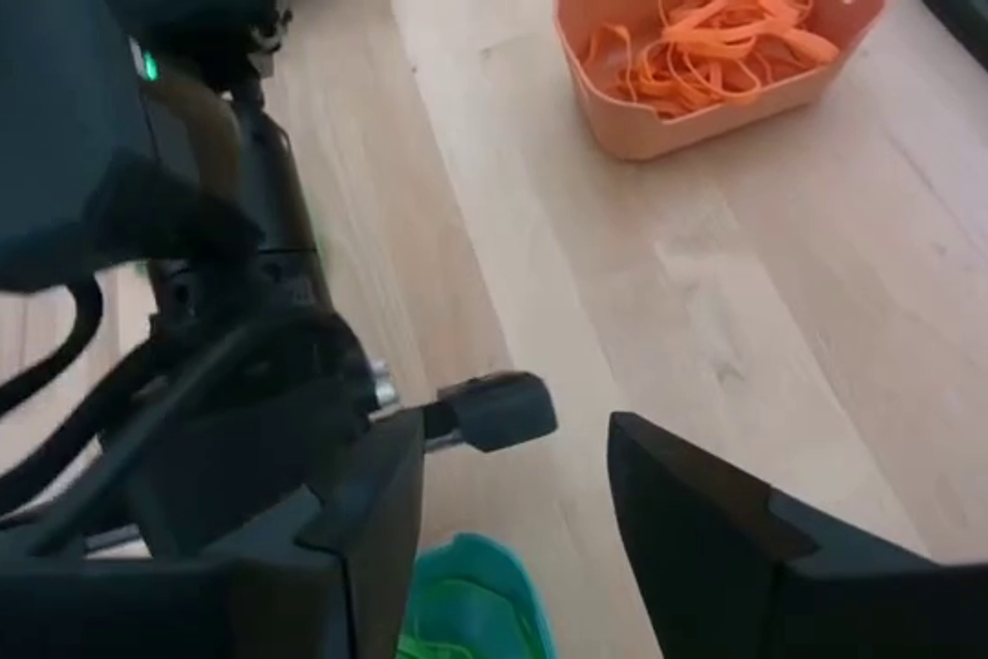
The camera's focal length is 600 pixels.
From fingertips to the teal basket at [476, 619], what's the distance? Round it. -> 8 in.
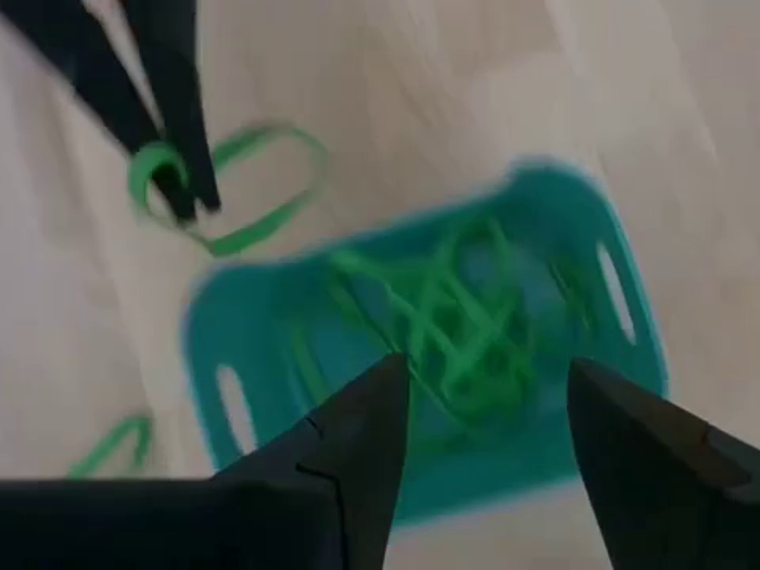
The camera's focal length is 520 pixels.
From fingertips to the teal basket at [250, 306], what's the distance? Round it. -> 5 in.
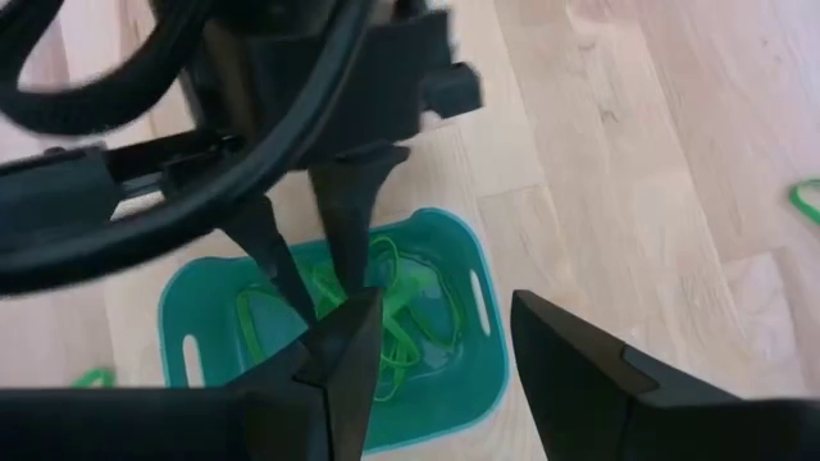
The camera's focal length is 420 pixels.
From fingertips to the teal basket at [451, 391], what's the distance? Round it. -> 5 in.
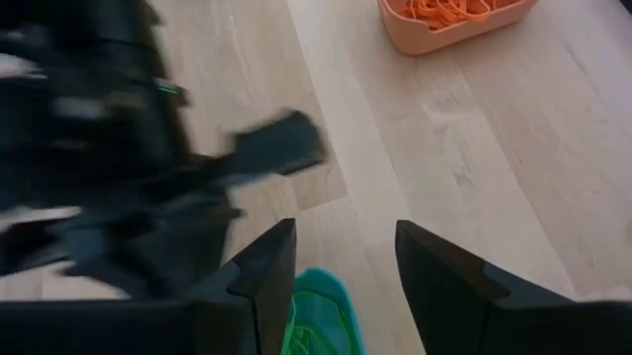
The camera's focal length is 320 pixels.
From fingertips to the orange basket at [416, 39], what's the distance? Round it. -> 10 in.
